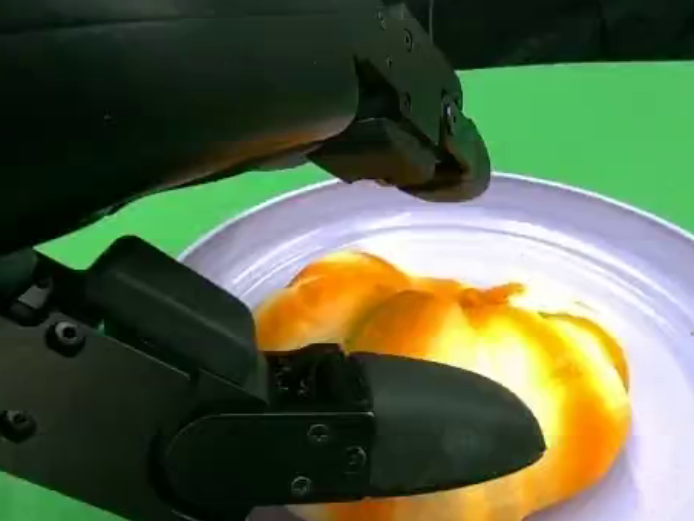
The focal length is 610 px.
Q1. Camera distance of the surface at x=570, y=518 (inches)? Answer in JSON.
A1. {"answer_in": 5.6}

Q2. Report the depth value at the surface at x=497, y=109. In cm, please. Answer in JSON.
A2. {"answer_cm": 38.5}

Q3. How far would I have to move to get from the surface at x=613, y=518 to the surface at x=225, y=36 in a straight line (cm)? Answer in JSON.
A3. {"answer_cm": 13.8}

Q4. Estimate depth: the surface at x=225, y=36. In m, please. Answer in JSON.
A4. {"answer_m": 0.072}

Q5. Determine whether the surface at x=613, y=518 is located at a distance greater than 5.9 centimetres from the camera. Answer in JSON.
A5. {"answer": true}

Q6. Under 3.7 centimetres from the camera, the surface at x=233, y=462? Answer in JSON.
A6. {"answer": false}

